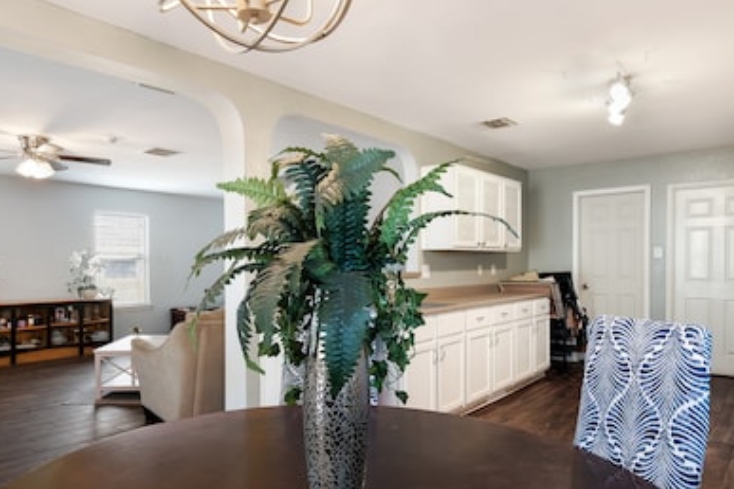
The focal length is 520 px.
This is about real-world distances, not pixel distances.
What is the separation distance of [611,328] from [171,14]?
2.22m

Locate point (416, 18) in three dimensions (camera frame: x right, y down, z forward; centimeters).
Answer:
(22, -106, 257)

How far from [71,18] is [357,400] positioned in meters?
2.31

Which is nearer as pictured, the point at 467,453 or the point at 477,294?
the point at 467,453

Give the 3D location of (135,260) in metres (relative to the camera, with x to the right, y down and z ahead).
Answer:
(-3.64, 0.27, 7.89)

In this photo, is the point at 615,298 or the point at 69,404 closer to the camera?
the point at 69,404

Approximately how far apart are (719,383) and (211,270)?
6810 millimetres

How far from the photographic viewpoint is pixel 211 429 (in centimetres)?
139

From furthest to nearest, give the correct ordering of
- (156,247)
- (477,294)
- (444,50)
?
(156,247), (477,294), (444,50)

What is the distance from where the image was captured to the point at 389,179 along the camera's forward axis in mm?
6662

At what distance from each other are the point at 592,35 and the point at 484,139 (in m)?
2.19

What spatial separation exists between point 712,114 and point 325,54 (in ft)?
10.7

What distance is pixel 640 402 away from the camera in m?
1.43

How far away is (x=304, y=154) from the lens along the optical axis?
1.03m

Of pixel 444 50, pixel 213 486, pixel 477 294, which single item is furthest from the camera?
pixel 477 294

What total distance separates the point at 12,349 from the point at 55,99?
4.00 m

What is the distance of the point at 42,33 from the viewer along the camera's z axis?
2.21 metres

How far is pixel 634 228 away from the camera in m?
6.01

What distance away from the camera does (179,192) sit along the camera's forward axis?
8177 millimetres

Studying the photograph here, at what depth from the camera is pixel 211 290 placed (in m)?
0.98

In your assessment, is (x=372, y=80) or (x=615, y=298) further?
(x=615, y=298)

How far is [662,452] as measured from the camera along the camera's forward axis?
4.42 ft

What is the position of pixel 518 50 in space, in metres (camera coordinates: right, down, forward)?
(0.81, -1.05, 3.01)
